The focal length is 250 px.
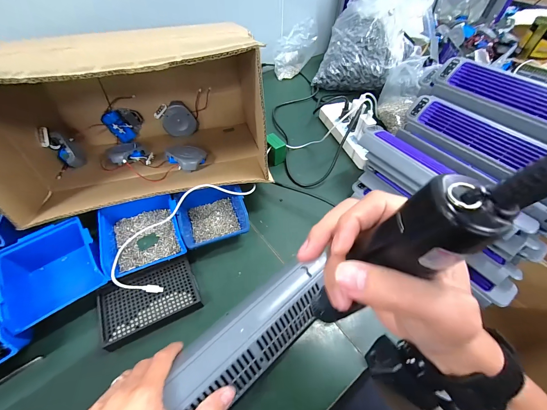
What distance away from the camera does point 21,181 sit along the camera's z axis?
424mm

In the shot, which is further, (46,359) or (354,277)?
(46,359)

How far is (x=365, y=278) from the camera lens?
140 mm

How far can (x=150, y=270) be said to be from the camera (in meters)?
0.421

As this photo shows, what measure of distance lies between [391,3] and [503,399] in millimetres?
893

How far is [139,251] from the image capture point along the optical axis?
431 millimetres

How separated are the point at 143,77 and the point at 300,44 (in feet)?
1.757

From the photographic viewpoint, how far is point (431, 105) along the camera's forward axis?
484 mm

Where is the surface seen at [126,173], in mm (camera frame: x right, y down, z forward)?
(-313, -67, 539)

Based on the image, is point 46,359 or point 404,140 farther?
point 404,140

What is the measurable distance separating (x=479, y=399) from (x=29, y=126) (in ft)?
2.342

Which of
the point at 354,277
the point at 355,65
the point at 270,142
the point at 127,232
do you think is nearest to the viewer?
the point at 354,277

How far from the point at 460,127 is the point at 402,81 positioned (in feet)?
1.022

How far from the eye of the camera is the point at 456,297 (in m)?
0.130

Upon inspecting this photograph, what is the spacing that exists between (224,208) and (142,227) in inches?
5.85

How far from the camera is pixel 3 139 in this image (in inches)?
16.15

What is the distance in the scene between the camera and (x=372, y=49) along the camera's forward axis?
71.6 centimetres

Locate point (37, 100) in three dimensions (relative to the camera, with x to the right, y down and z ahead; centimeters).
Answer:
(-46.2, -20.5, 49.4)

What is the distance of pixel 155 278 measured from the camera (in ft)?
1.336

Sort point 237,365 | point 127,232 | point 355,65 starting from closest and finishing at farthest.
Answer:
point 237,365 < point 127,232 < point 355,65

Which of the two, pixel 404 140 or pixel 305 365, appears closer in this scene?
pixel 305 365

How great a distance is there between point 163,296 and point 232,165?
27.6cm

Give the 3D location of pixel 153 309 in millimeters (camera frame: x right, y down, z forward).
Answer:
(-178, 156, 376)
